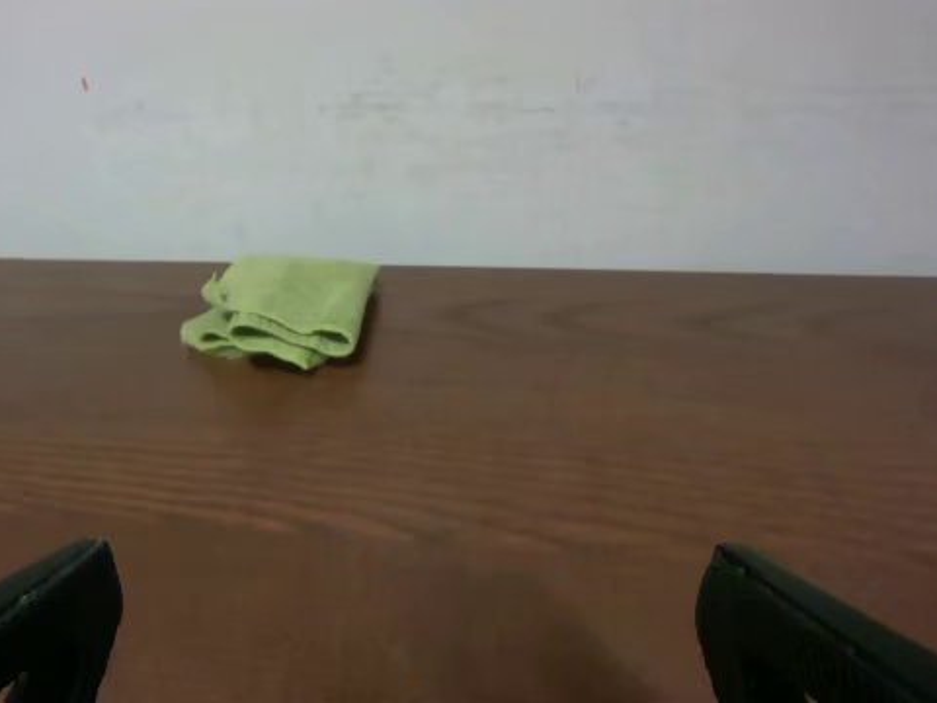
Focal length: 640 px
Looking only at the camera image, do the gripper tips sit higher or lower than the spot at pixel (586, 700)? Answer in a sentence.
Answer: The gripper tips are higher in the camera image.
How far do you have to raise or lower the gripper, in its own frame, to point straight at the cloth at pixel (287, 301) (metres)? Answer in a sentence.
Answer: The gripper's vertical error to the cloth at pixel (287, 301), expressed in its own frame, is 0.103 metres down.
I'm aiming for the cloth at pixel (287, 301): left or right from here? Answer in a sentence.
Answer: The lateral correction needed for the cloth at pixel (287, 301) is to the left.
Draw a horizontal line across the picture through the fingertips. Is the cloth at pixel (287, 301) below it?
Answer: No.
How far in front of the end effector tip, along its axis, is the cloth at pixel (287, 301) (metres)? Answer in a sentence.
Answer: Measured along the approach axis, the fingertips are short of the cloth at pixel (287, 301) by 0.374 metres.
